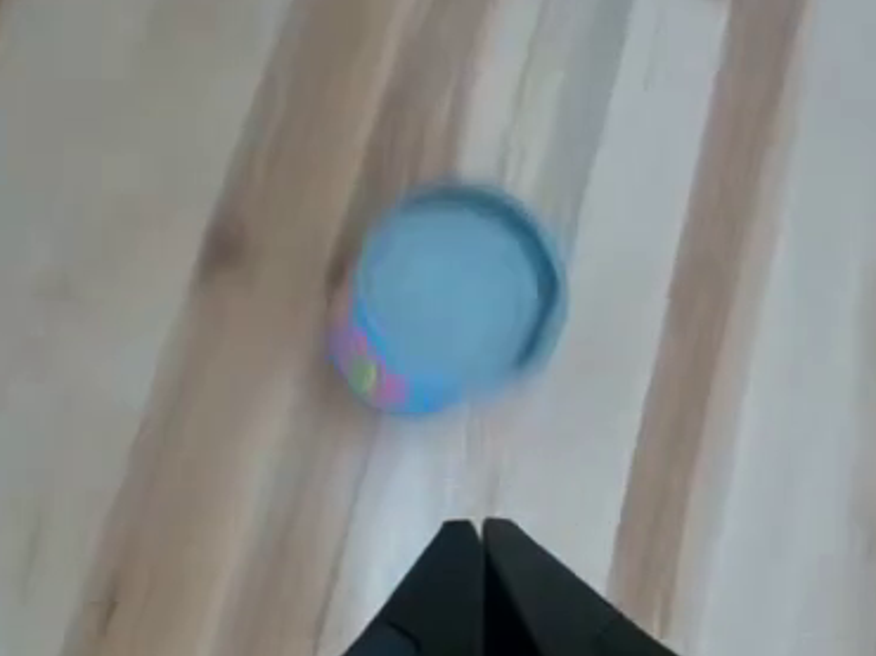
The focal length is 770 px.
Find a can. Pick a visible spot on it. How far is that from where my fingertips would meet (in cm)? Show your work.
Where the fingertips would meet: at (466, 559), depth ≈ 10.9 cm
Can: at (446, 299), depth ≈ 22.5 cm
Ahead = object depth − fingertip depth = 22.5 − 10.9 = 11.6 cm
Right of the fingertips ≈ 0.5 cm
Down from the fingertips ≈ -5.6 cm
Distance = √(ahead² + right² + down²) = √(11.6² + 0.5² + (-5.6)²) = 12.9 cm
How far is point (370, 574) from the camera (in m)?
0.265
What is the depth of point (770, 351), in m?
0.315
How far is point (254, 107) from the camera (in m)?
0.274
